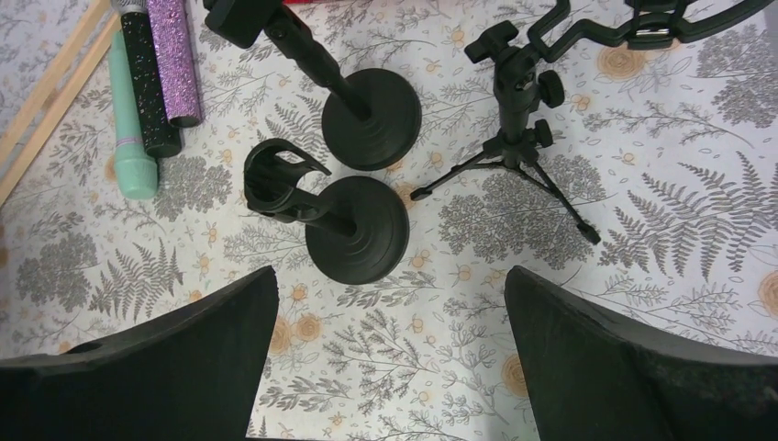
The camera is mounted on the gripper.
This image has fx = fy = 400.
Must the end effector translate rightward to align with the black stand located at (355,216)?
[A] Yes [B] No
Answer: B
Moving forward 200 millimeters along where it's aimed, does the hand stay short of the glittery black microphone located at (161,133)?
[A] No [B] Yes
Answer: B
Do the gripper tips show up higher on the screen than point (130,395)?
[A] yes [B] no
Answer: A
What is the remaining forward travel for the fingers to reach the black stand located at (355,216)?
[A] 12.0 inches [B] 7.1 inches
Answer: B
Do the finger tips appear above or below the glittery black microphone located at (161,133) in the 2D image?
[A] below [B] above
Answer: A
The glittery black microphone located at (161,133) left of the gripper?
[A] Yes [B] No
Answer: A
